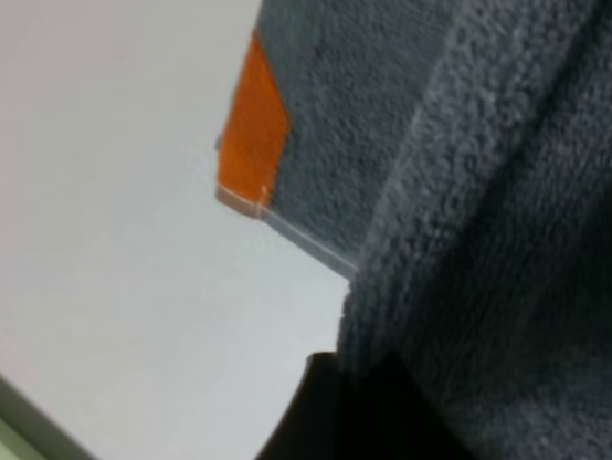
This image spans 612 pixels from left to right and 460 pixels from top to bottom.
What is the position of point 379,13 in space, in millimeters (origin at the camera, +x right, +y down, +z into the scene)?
(19, -56, 176)

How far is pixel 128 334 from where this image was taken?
243mm

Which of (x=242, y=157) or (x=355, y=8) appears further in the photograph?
(x=242, y=157)

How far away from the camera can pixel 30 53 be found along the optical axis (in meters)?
0.246

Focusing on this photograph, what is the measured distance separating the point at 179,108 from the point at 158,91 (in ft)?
0.033

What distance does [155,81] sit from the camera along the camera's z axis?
225 millimetres

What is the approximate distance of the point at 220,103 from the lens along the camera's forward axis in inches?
8.50

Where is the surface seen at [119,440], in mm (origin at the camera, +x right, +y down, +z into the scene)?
(-69, 78, 251)

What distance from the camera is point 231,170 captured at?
0.211 metres

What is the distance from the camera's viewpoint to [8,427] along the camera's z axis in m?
0.270

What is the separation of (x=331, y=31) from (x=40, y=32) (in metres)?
0.120

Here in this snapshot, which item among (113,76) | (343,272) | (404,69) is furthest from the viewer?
(113,76)

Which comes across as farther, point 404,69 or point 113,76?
point 113,76

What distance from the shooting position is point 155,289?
236mm

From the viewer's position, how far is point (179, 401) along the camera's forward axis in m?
0.237

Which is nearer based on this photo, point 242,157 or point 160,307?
point 242,157

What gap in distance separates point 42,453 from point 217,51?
16.9 cm

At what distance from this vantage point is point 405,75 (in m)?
0.177

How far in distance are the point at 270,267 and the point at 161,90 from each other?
69mm

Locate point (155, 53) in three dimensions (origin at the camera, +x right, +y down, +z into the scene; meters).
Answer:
(-0.050, -0.058, 0.224)

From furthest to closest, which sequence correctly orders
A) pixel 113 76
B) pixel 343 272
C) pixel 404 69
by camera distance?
pixel 113 76
pixel 343 272
pixel 404 69

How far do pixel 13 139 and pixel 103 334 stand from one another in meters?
0.080

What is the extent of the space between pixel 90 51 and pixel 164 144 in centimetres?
4.3
